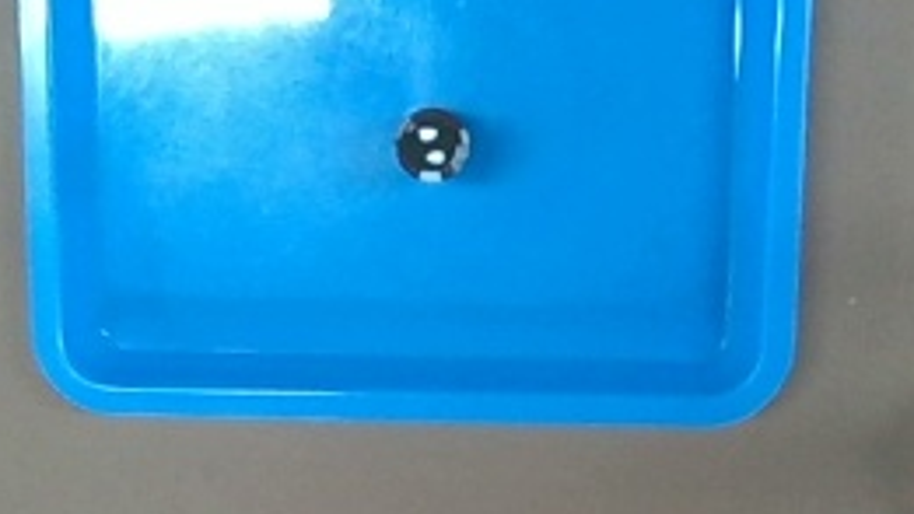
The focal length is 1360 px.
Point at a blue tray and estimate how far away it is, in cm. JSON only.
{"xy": [180, 330], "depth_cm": 62.2}
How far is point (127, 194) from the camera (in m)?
0.613
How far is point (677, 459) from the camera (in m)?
0.623
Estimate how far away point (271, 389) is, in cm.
59.6
